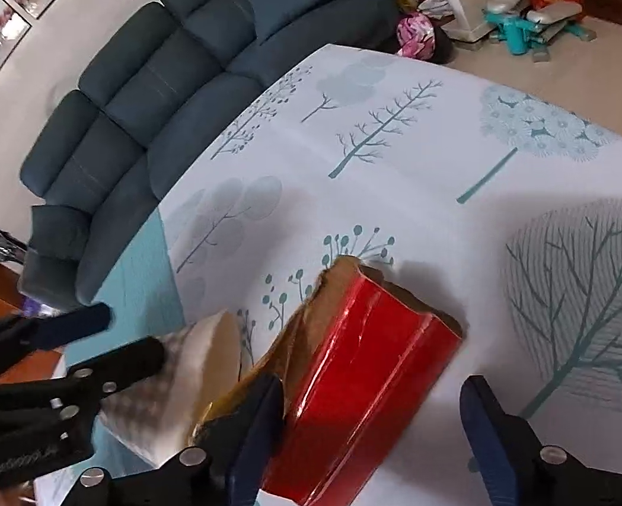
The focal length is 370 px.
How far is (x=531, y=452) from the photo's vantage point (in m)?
0.063

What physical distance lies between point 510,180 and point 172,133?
1.562 meters

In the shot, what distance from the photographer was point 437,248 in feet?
0.480

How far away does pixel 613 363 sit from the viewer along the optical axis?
0.274ft

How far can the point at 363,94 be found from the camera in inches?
9.52

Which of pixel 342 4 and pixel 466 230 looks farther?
pixel 342 4

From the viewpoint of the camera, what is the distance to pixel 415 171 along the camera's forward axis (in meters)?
0.176

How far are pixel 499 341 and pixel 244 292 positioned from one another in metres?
0.139

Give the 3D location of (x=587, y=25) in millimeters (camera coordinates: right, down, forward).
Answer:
(1120, -1063, 1008)

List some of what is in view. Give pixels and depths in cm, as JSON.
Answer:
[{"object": "red box", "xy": [361, 400], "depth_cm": 10.7}, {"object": "cup", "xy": [201, 363], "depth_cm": 15.0}]

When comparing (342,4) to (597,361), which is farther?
(342,4)

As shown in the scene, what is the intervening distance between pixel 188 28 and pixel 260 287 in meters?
1.803

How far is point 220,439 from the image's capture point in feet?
0.260

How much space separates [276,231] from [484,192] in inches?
4.68

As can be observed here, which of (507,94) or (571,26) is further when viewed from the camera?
(571,26)

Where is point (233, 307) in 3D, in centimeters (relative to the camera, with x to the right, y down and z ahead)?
(-4.5, 3.0, 20.4)

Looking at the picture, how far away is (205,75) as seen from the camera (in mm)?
1565

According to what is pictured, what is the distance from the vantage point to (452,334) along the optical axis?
11.4 centimetres
